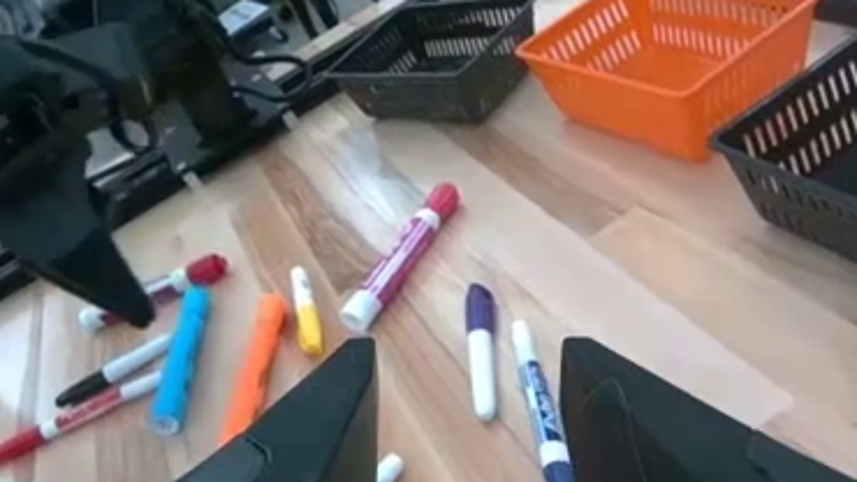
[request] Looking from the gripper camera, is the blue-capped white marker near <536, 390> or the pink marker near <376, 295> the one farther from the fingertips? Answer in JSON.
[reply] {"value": "pink marker"}
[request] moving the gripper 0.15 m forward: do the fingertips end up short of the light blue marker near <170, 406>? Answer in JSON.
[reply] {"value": true}
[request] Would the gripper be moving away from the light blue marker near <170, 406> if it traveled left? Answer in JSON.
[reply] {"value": false}
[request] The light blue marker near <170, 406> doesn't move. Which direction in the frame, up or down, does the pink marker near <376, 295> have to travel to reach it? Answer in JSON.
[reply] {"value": "down"}
